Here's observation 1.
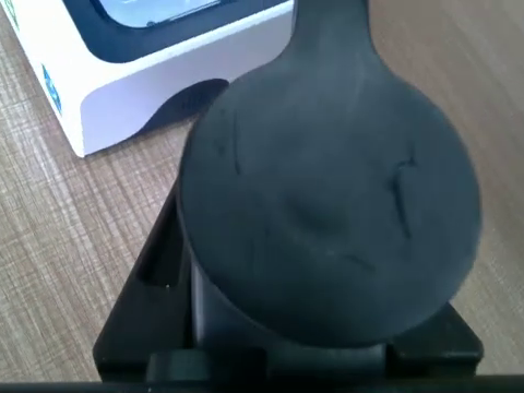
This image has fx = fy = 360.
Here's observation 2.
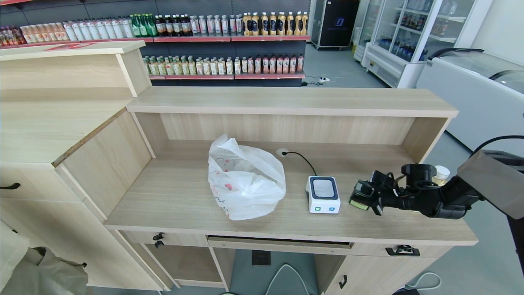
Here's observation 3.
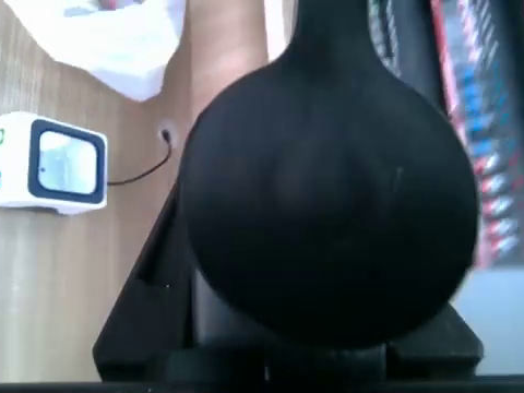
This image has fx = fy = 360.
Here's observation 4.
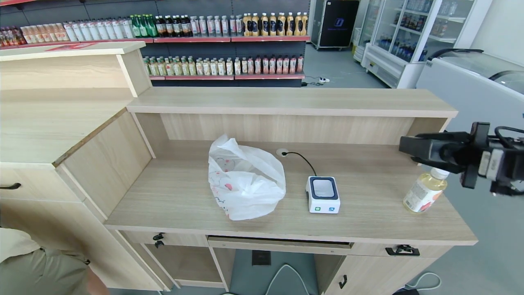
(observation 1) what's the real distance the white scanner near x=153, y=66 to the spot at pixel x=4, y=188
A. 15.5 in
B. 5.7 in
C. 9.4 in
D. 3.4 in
D
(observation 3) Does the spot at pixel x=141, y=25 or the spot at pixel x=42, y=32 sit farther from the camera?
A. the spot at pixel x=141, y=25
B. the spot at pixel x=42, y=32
A
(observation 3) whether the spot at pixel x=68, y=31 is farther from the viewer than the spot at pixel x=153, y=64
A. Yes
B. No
B
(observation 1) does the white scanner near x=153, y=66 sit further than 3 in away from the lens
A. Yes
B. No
A
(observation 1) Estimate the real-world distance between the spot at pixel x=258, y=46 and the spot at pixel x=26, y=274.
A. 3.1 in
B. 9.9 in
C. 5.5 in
C
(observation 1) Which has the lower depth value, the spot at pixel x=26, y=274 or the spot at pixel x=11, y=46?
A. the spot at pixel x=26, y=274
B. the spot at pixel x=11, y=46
A
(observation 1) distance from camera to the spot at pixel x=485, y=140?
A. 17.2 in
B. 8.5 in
B
